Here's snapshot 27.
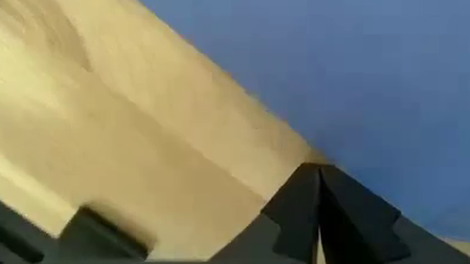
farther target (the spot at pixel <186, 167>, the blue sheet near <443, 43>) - the spot at pixel <186, 167>
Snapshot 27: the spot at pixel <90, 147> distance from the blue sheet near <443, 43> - 10.5 centimeters
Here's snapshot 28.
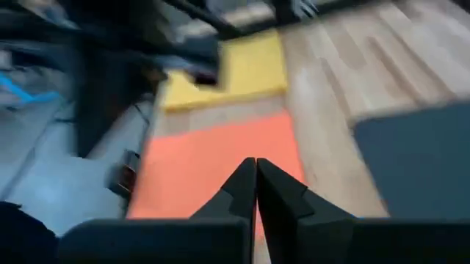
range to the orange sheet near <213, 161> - 44.7 centimeters
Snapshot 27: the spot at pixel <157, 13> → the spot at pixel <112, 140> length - 4.0 centimeters
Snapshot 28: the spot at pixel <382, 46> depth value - 52.1 centimeters
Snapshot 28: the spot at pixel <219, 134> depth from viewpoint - 48.5 centimeters
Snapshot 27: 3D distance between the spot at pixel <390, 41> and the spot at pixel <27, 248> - 13.0 centimeters
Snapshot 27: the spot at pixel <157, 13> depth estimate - 10.7 centimeters
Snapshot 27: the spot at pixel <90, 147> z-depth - 12.2 centimeters
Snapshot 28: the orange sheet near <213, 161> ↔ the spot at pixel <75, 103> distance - 29.8 centimeters
